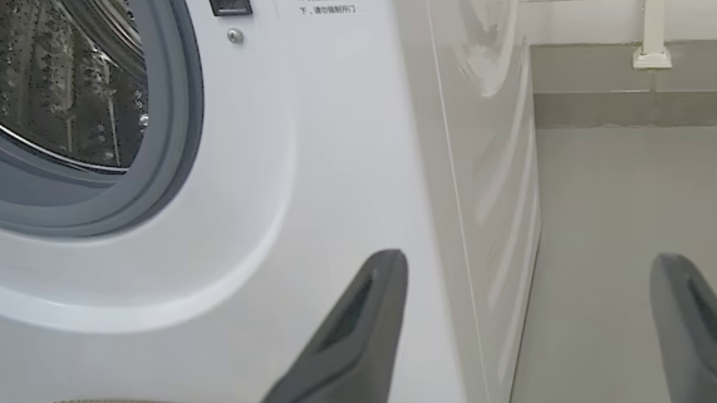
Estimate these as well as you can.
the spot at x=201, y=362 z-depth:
519 millimetres
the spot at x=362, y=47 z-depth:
314 millimetres
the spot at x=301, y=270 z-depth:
425 millimetres
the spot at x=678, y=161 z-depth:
929 millimetres
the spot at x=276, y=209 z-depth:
407 millimetres
